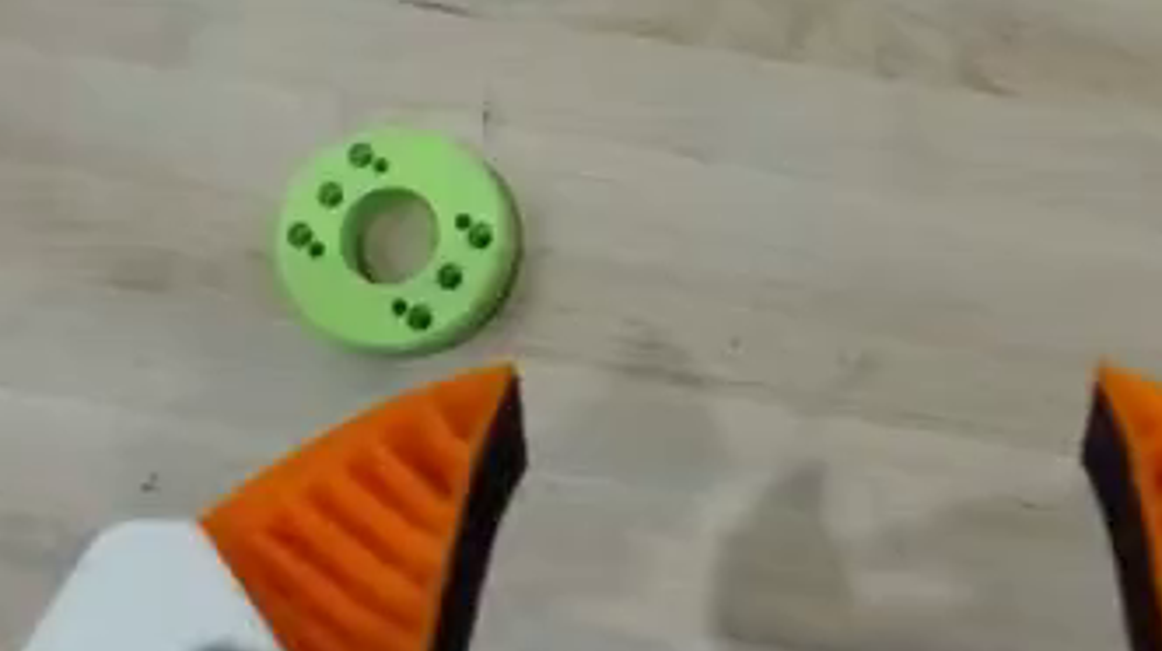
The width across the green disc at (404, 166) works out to 9 cm.
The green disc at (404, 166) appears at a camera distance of 49 cm.
